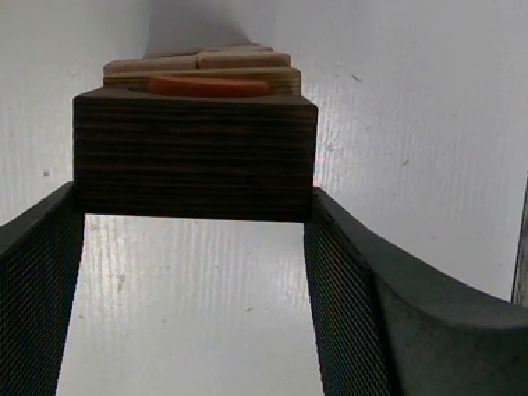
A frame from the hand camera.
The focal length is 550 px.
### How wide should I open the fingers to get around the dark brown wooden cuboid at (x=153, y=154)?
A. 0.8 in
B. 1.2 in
B. 1.2 in

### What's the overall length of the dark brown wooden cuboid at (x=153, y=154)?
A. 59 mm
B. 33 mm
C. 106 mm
A. 59 mm

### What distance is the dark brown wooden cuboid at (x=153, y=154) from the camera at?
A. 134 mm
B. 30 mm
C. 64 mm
A. 134 mm

